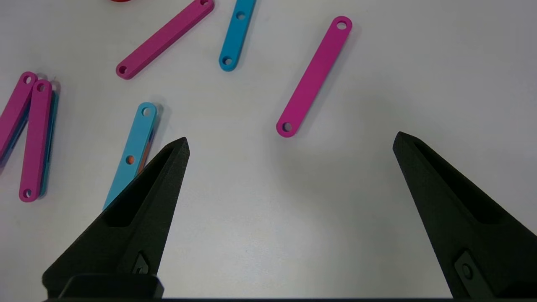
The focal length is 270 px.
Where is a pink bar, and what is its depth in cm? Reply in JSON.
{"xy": [295, 111], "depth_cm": 25.3}
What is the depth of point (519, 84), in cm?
24.5
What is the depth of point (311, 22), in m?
0.28
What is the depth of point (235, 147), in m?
0.27
